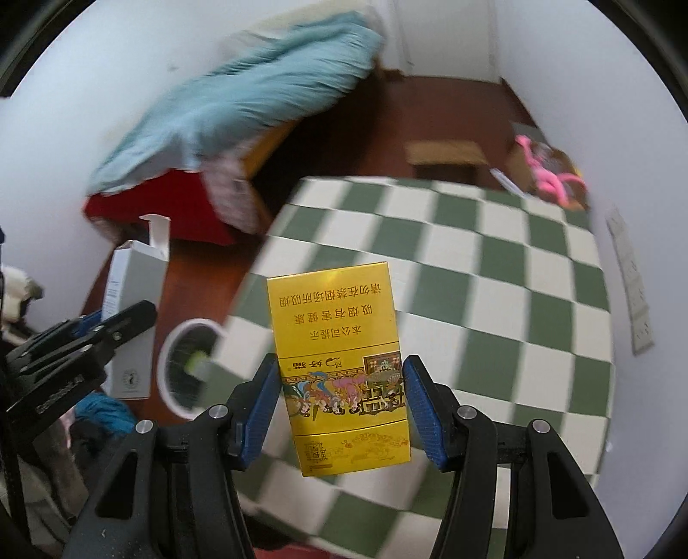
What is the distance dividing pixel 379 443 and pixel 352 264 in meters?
0.287

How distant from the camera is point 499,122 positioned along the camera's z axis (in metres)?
1.197

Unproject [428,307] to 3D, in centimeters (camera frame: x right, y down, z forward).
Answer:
(10.8, 1.8, 32.0)

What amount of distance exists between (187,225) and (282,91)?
26.04 inches

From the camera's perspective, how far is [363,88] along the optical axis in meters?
1.760

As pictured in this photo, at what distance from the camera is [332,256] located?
39.2 centimetres

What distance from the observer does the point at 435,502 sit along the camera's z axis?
0.679 feet

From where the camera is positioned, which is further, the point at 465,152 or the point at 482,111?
the point at 482,111

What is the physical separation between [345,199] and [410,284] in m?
0.202

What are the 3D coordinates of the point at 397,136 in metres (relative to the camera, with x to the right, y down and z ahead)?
(0.299, -0.853, 1.250)

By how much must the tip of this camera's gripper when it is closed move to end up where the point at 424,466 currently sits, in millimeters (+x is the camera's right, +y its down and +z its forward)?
(87, 151, 102)

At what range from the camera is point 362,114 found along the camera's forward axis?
146.6 cm

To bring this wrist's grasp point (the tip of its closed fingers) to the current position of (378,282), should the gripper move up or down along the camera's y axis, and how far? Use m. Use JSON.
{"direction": "up", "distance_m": 0.041}

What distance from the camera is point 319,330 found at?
0.117m

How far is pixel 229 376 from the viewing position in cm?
33.5

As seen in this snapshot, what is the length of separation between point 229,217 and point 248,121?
13.00 inches

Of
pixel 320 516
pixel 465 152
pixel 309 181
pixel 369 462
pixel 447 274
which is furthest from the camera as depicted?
pixel 465 152

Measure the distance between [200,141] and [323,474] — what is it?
73.5 centimetres

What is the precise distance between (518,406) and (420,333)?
6.05 inches

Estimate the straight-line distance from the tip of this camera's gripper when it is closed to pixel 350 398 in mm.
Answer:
19

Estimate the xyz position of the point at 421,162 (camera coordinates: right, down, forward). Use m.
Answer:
(0.268, -0.442, 0.800)

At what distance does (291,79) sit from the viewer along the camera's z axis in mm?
743

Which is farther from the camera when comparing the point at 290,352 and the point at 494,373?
the point at 494,373

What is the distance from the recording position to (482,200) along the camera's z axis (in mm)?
381

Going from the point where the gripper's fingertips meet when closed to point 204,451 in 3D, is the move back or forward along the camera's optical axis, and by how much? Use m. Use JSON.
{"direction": "back", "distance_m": 0.072}

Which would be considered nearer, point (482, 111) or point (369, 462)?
point (369, 462)

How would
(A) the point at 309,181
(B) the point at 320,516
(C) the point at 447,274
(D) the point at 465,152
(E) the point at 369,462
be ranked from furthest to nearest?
(D) the point at 465,152 → (A) the point at 309,181 → (C) the point at 447,274 → (B) the point at 320,516 → (E) the point at 369,462
